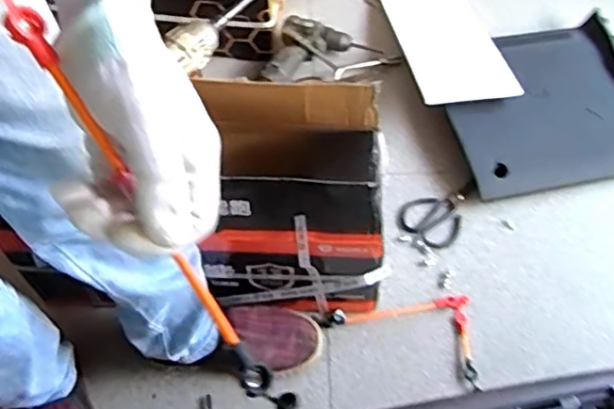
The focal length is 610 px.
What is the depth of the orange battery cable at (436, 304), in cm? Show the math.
Edges: (324, 319), (480, 389)
Actual size ≈ 25.1 cm
Size in pixels = sqrt((480 - 324)^2 + (389 - 319)^2) = 171 px
Depth = focal length * actual size / size in pixels = 610 * 25.1 / 171 = 89.5 cm
